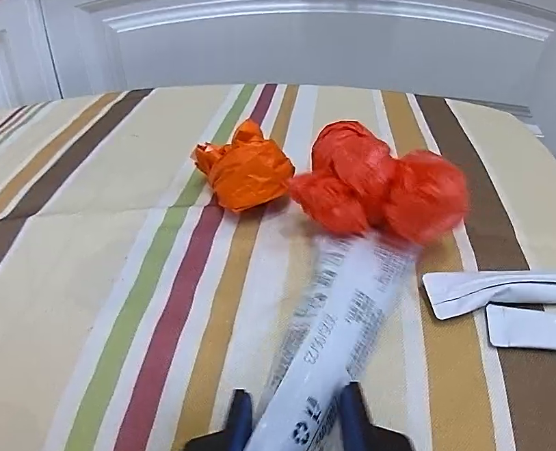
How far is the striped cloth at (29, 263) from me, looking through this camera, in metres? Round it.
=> 0.20 m
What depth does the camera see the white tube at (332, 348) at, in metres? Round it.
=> 0.13 m
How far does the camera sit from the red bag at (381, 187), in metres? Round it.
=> 0.17 m
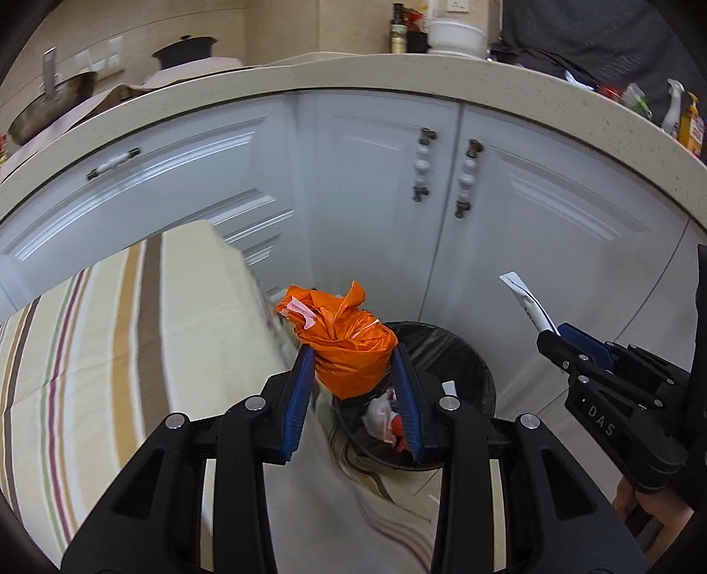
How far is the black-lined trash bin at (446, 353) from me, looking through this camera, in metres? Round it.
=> 0.48 m
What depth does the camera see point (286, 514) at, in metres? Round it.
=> 0.11 m
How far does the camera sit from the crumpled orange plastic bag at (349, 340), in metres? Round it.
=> 0.11 m
